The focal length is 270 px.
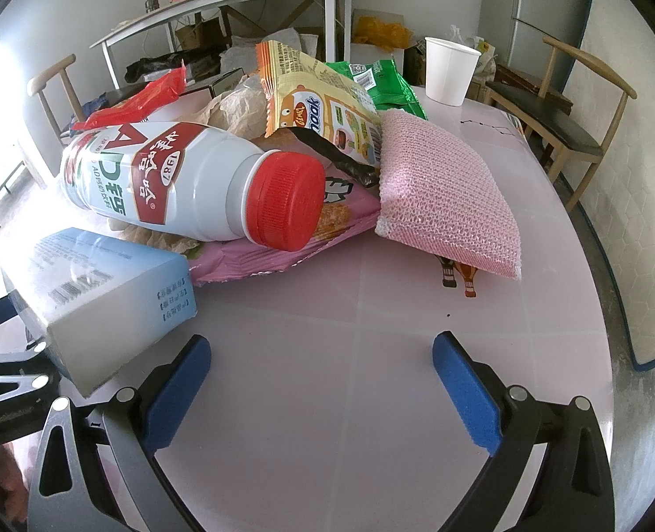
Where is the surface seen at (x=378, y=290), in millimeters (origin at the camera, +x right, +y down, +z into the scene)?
(24, 12, 126)

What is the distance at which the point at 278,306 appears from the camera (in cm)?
12.1

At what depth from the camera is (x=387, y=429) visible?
0.292ft

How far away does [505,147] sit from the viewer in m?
0.227

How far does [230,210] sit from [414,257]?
95 millimetres

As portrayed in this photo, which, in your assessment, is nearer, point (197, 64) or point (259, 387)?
point (259, 387)

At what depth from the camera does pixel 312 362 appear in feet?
0.348

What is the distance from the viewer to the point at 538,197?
7.05 inches

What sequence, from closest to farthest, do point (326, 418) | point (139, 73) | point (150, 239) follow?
point (326, 418), point (150, 239), point (139, 73)

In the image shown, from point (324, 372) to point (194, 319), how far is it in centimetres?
6.6

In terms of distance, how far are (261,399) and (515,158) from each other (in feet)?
0.991

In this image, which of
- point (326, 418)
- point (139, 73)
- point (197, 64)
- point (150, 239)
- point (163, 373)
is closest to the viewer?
point (163, 373)

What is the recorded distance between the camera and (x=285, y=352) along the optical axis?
4.28 inches

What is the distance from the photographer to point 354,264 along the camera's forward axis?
0.442ft

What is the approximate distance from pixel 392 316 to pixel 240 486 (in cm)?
9.8

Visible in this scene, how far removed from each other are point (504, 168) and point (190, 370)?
27.4 centimetres

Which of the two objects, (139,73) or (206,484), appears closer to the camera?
(206,484)

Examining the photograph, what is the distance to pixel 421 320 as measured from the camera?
0.117 metres

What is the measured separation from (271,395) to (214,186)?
0.083 metres

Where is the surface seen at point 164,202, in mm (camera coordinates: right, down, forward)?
(-63, -25, 89)

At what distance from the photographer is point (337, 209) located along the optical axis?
0.126 metres

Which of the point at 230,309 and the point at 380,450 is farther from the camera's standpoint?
the point at 230,309

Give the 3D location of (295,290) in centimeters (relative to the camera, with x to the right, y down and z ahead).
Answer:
(-1.5, 1.2, 12.6)
